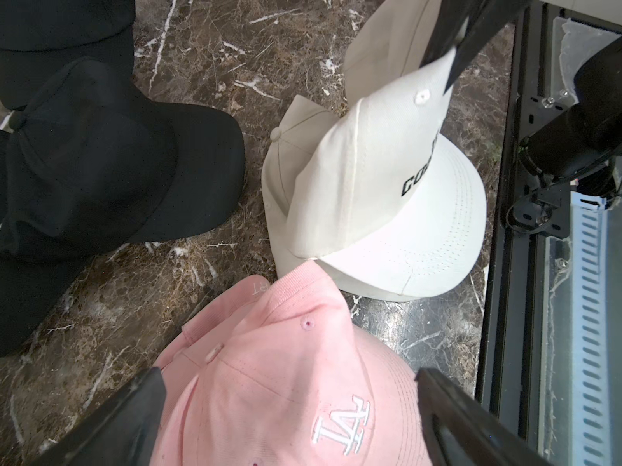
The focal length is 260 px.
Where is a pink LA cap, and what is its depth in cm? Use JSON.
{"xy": [287, 389], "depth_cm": 14.2}
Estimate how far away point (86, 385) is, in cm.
25.1
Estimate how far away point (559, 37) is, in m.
0.420
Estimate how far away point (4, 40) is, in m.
0.334
